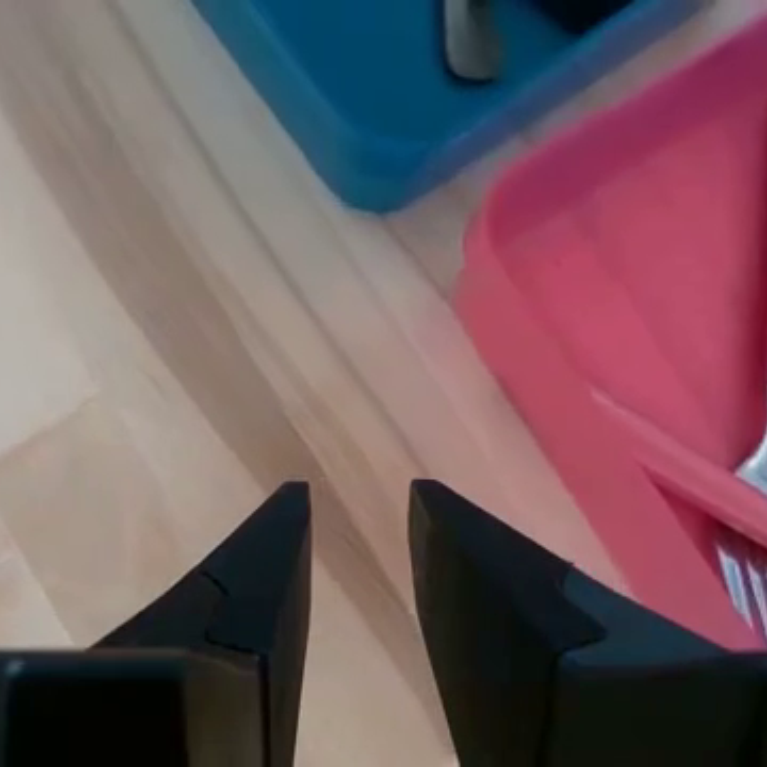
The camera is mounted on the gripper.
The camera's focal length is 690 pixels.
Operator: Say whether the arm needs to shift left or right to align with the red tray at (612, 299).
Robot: right
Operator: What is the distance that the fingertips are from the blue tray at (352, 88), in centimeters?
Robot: 17.3
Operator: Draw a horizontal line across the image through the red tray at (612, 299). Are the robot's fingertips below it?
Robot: yes
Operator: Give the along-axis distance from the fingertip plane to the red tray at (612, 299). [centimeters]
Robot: 12.6
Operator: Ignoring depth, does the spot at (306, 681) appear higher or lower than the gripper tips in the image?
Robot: lower
